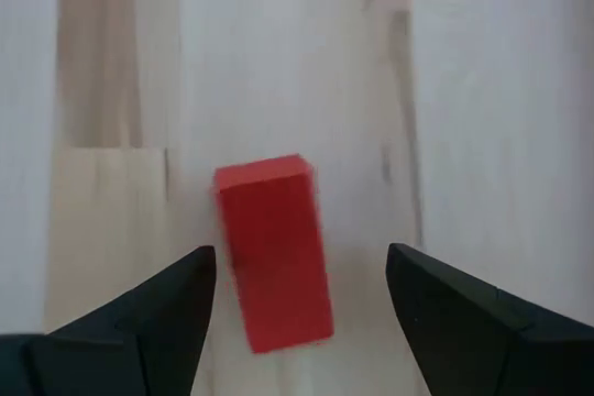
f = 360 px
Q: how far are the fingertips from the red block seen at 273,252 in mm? 13
